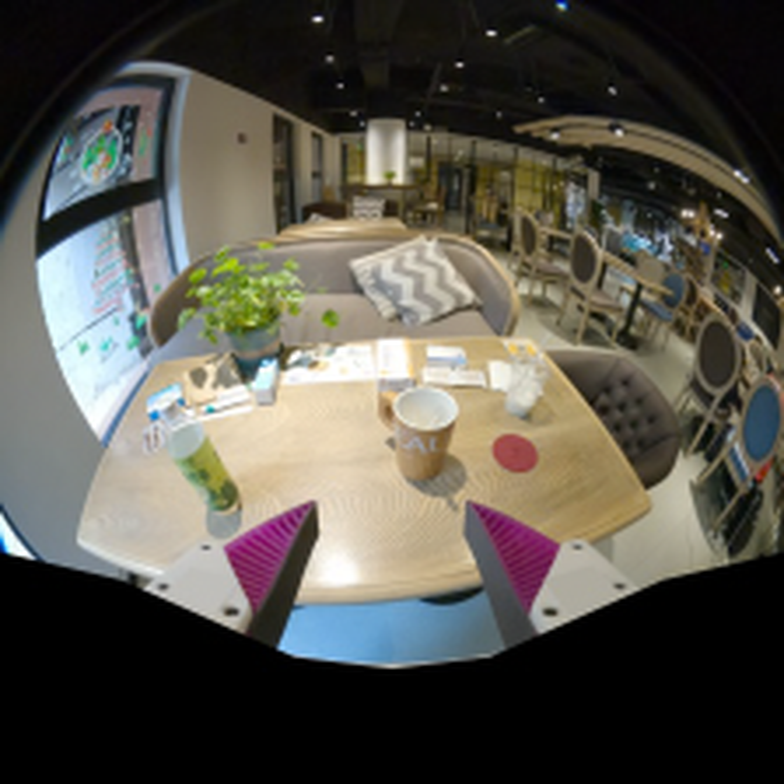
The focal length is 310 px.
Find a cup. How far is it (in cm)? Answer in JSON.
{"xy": [435, 414], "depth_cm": 46.6}
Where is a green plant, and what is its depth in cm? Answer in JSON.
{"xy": [239, 299], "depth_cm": 58.6}
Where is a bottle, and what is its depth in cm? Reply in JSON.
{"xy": [190, 446], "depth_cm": 31.8}
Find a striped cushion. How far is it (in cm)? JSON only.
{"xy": [421, 285], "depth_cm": 135.7}
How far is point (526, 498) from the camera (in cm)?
44.3
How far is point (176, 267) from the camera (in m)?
1.518
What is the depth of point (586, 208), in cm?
469.2
